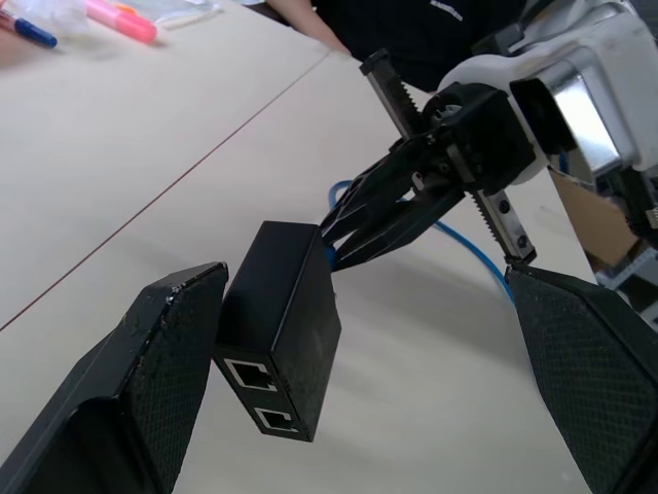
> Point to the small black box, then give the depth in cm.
x=281, y=329, 9.6 centimeters
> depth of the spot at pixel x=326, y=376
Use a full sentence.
Along the camera's viewing axis, the spot at pixel x=326, y=376 is 12.6 centimeters out.
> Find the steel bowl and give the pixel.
I can't tell, because I don't see any steel bowl.
